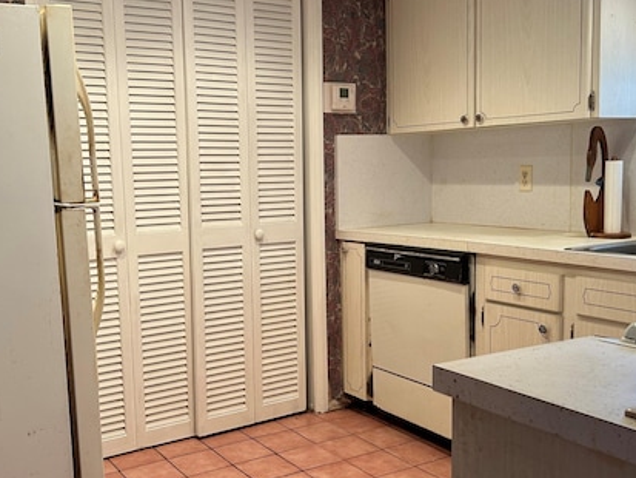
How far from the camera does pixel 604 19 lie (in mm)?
2898

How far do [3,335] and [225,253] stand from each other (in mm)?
1438

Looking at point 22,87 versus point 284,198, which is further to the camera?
point 284,198

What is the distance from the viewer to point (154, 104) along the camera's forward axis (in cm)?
322

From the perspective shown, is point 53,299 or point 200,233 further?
point 200,233

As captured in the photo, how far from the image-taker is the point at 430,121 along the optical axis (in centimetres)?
364

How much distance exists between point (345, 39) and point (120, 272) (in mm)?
1569

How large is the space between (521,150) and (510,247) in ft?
2.82

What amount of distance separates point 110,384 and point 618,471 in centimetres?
243

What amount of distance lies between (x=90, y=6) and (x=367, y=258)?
1637 millimetres

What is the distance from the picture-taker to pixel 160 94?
323 cm

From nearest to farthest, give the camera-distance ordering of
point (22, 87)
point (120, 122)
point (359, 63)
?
point (22, 87) < point (120, 122) < point (359, 63)

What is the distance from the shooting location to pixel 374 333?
3614mm

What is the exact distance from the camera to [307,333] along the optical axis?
3794 millimetres

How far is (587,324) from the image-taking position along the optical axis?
269cm

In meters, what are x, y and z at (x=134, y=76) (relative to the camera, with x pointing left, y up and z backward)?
(0.76, 0.67, -3.15)

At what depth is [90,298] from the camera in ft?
7.60

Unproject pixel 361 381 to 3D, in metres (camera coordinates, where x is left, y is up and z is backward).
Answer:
(-0.21, -0.70, -3.74)

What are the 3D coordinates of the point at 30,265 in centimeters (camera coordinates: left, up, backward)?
(82, -8, -213)

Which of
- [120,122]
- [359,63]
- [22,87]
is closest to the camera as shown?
[22,87]

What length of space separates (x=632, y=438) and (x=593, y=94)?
211 centimetres

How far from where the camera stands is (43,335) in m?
2.17

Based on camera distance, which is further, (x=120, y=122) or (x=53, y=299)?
(x=120, y=122)
